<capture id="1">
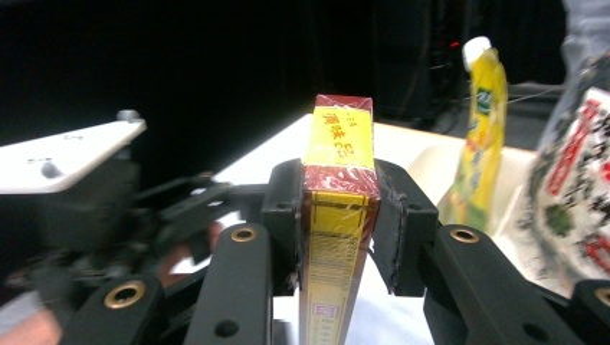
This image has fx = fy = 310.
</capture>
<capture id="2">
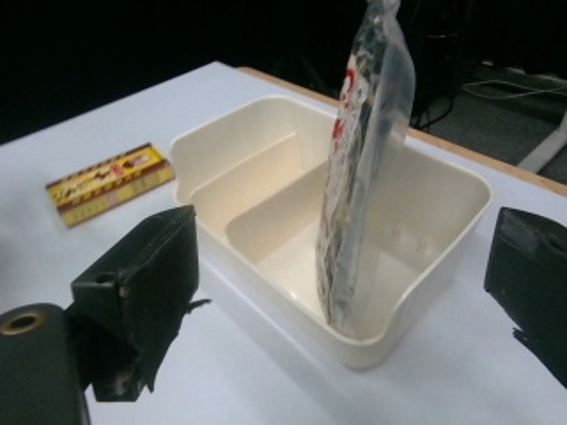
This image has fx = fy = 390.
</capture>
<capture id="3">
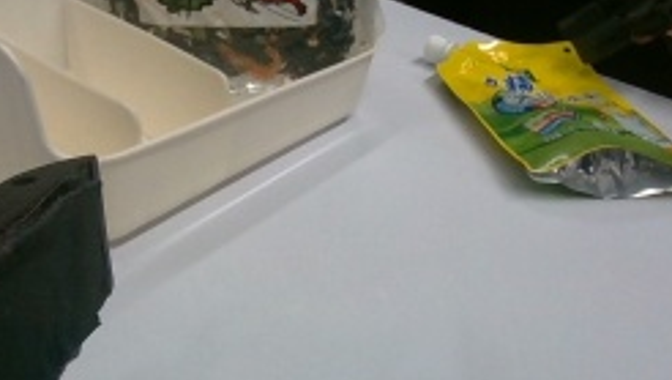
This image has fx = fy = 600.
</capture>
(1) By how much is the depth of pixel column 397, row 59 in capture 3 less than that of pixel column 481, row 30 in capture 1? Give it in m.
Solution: 0.894
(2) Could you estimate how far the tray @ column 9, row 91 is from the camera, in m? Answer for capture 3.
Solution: 0.211
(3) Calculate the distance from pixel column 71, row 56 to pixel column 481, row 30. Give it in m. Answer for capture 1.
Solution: 1.527
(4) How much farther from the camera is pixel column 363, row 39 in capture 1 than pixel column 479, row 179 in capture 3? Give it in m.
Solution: 1.164
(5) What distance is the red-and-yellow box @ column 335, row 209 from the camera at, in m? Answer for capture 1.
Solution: 0.075
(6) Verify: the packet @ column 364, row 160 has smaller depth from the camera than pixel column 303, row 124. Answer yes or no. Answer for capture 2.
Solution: yes
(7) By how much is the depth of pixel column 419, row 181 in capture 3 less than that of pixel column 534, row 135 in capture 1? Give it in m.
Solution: 1.182
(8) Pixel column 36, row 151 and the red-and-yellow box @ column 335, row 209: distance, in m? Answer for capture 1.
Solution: 0.157
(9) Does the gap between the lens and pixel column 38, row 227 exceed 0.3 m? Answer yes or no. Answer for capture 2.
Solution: yes
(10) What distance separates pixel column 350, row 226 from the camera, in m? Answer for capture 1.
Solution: 0.078
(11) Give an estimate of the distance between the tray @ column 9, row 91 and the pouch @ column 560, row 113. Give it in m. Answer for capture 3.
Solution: 0.308
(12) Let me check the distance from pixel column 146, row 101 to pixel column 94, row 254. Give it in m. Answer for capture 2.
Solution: 0.320
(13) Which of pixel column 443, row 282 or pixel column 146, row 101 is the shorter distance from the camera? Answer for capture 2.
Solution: pixel column 443, row 282
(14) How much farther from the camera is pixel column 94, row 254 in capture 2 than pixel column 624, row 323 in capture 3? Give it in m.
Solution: 0.101
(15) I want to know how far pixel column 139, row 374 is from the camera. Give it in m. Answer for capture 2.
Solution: 0.069
